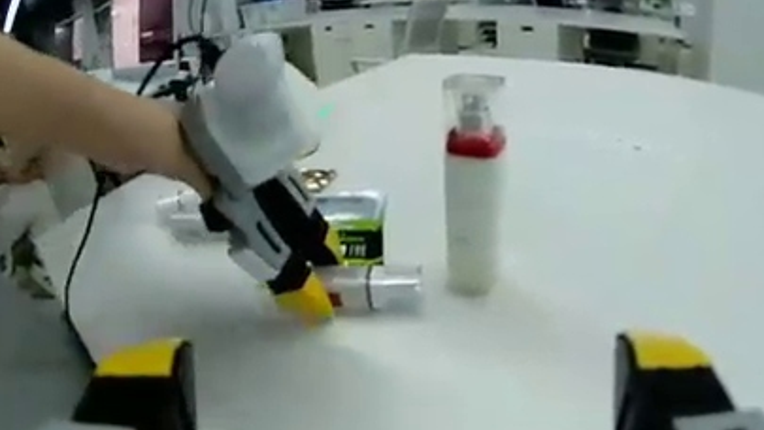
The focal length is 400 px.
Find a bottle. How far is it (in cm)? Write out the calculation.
Location: (476, 140)
Endpoints: (445, 185), (502, 184)
Size in the image = √((502 - 445)² + (185 - 184)²) = 57 px
Physical size ≈ 3.8 cm
Distance = focal length × physical size / size in the image = 400 × 3.8 / 57 = 26.7 cm
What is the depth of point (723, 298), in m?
0.236
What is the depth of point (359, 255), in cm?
35.4
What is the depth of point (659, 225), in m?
0.342
